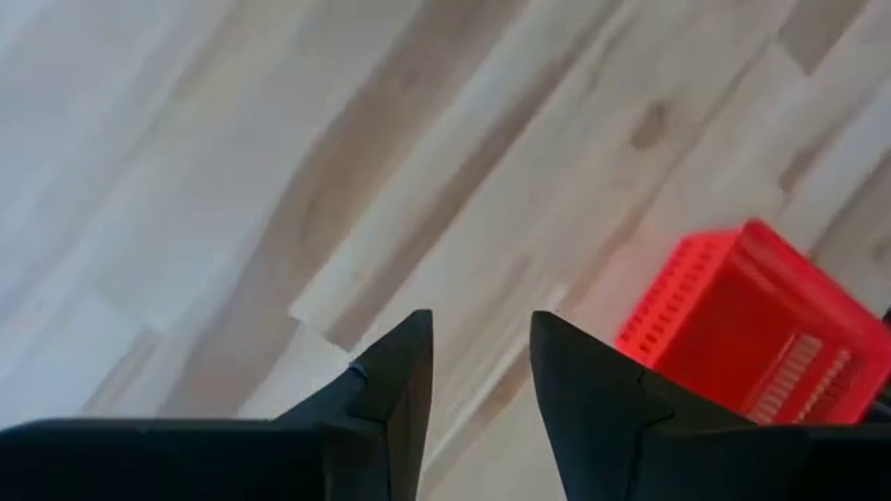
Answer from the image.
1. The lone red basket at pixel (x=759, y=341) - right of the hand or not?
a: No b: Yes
b
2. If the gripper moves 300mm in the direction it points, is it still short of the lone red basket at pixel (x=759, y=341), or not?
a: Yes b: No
b
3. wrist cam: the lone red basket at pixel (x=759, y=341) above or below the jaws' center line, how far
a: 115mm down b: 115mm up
a
